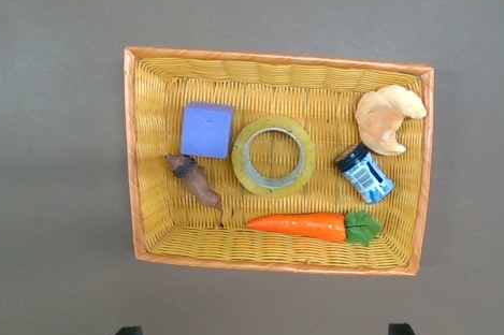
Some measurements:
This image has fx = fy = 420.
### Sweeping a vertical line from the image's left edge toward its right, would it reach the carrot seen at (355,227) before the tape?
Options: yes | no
no

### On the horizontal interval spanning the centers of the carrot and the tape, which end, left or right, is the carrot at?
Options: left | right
right

